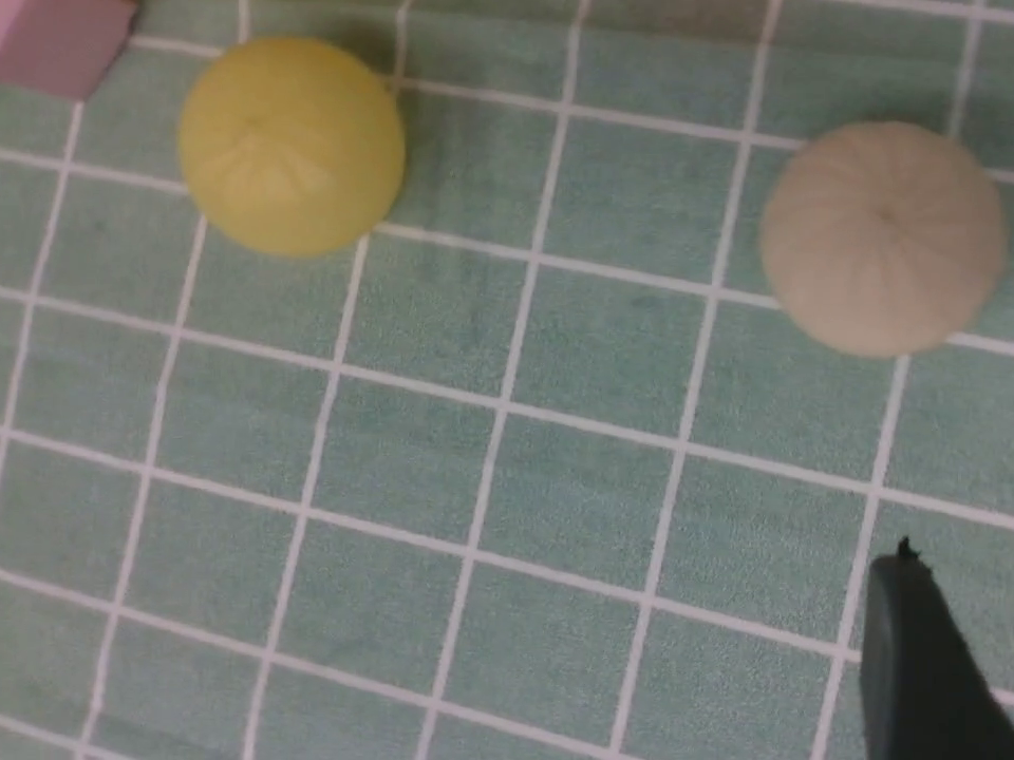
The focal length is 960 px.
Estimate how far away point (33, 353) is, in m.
0.274
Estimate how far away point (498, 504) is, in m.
0.245
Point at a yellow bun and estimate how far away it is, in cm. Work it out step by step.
Pixel: (288, 119)
Opposite edges: (179, 147), (404, 147)
Size in the image = 404 - 179 = 225 px
Actual size ≈ 5.2 cm
Distance = focal length · actual size / size in the image = 960 · 5.2 / 225 = 22.2 cm
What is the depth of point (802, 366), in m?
0.232
